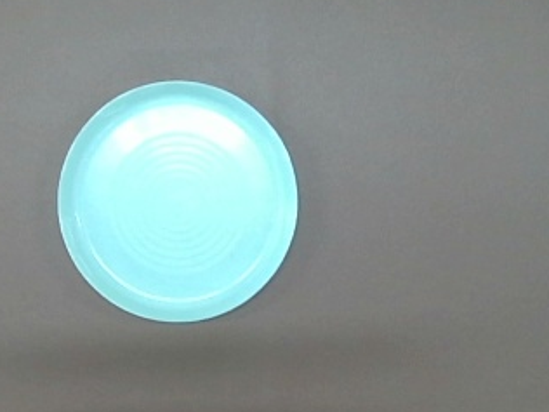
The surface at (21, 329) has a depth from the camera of 20.4 inches.
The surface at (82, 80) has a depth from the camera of 20.7 inches.
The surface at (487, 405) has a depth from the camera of 22.1 inches.
